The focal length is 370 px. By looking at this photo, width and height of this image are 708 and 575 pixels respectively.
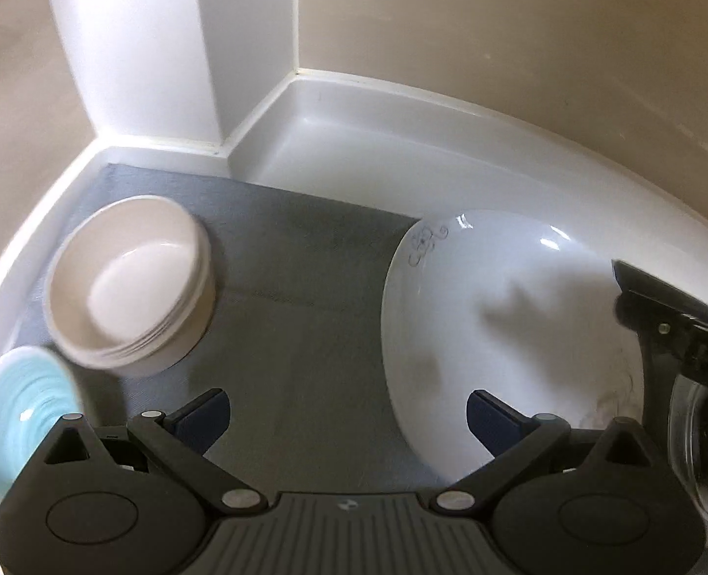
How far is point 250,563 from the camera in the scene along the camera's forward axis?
0.138 feet

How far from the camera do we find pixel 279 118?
1.112ft

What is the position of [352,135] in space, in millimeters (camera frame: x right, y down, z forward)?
(-2, -165, 383)

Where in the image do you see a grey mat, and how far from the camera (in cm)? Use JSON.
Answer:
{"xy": [293, 291], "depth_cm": 27.6}

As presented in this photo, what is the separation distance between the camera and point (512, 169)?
375 mm

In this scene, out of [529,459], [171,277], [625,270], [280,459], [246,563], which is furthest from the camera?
[625,270]

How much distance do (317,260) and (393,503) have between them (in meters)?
0.24

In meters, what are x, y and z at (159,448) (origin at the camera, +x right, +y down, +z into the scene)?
(-0.046, 0.037, 0.073)

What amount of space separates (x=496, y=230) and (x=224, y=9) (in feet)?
0.91

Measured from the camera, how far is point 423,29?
0.945 ft

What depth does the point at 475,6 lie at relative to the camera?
252 millimetres

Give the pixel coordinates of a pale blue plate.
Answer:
(23,413)

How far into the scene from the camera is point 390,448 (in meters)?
0.23

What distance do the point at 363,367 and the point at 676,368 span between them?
324 mm

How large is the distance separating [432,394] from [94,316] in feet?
0.86

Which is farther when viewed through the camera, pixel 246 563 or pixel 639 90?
pixel 639 90

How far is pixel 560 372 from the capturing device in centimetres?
25.3

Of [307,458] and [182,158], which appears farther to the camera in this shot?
[182,158]

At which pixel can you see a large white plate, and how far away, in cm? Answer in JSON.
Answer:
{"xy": [504, 330], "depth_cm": 27.3}

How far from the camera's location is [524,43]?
268 millimetres

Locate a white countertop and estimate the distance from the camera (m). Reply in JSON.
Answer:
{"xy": [361, 154], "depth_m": 0.370}
